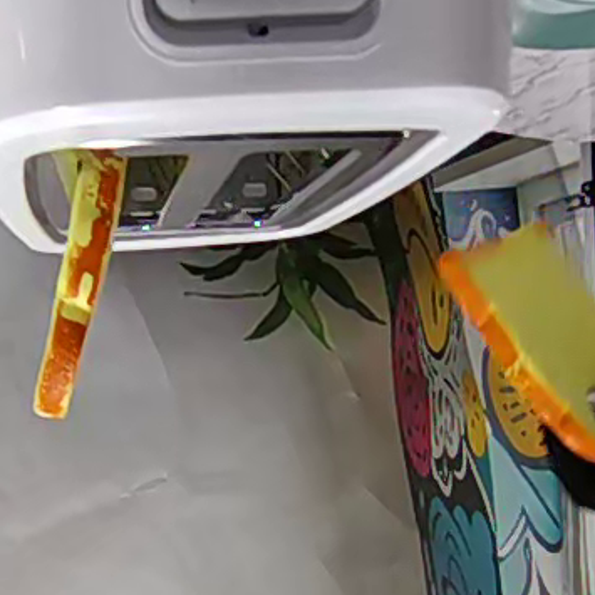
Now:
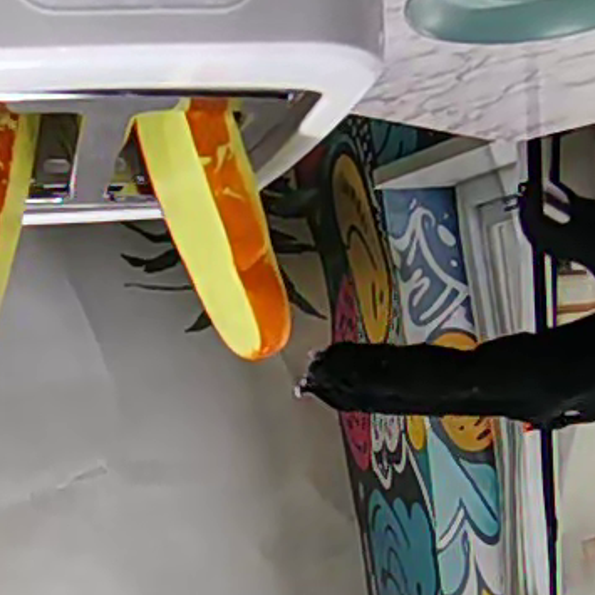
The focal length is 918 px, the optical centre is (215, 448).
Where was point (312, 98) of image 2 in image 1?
[427, 136]
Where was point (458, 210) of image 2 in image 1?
[519, 211]
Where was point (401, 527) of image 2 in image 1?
[462, 534]
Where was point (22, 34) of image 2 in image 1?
[146, 86]
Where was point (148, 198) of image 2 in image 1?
[235, 225]
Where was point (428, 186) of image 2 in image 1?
[488, 188]
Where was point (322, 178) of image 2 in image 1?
hidden
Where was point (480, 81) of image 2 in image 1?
[551, 84]
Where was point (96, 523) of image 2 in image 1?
[157, 534]
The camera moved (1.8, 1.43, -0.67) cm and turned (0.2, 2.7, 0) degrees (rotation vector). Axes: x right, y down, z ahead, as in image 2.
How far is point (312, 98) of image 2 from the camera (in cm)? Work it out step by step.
In image 1: (427, 136)
Lens distortion: small
Corrected for the turn = (427, 136) rotated by (-0.2, -2.7, 0) degrees = (382, 143)
Disparity in x = 382 - 312 = 70 px
Pixels from centre = 382 - 215 = 167 px
Depth = (focal length * move right - pixels from centre * move ahead) / disparity = (918 * 1.8 - 167 * (-0.67)) / 70 = (1652.4 - (-111.89)) / 70 = 1764.29 / 70 = 25.2 cm
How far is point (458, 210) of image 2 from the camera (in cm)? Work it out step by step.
In image 1: (519, 211)
Lens distortion: small
Corrected for the turn = (519, 211) rotated by (-0.2, -2.7, 0) degrees = (471, 218)
Disparity in x = 471 - 458 = 13 px
Pixels from centre = 471 - 215 = 256 px
Depth = (focal length * move right - pixels from centre * move ahead) / disparity = (918 * 1.8 - 256 * (-0.67)) / 13 = (1652.4 - (-171.52)) / 13 = 1823.92 / 13 = 140.3 cm
